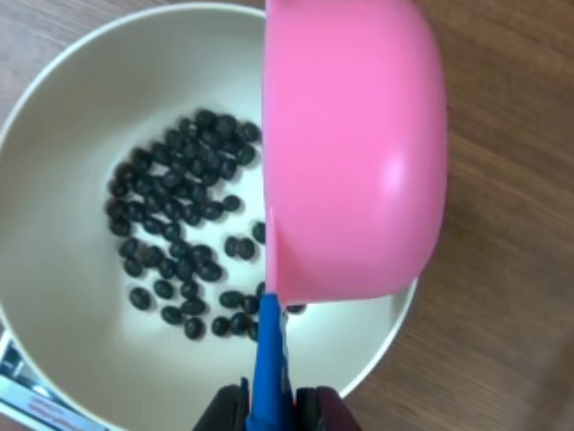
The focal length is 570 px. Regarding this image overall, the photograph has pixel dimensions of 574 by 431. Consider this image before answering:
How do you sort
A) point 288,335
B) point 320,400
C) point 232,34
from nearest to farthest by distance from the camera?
point 320,400
point 232,34
point 288,335

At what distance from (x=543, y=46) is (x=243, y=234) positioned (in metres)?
0.195

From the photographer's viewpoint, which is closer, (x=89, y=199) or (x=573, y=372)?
(x=89, y=199)

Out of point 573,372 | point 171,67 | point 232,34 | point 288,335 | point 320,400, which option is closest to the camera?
point 320,400

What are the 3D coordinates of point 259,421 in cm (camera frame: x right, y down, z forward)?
(-0.4, 2.9, 7.9)

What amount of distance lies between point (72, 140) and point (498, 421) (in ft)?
0.857

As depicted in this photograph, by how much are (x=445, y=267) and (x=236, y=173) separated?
4.98 inches

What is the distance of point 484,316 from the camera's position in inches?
12.16

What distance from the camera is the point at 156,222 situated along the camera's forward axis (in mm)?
273

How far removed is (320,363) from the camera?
236mm

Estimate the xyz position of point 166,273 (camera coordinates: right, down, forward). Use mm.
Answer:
(-58, 28, 271)

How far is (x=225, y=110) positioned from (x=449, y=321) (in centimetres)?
16.4

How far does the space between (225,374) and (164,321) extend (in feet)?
0.133

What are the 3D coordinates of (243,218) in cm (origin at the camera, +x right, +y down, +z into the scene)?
(-2.1, 0.2, 27.5)

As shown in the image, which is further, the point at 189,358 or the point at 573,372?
the point at 573,372

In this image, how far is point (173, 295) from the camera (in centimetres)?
27.4

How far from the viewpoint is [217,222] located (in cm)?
27.5

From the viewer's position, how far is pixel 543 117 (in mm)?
309

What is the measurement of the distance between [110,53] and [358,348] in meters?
0.153

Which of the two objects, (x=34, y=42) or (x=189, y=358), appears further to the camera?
(x=34, y=42)

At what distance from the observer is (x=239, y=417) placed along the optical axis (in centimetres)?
8.0

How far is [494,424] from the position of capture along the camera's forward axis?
12.12 inches

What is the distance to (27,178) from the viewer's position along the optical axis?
232 mm
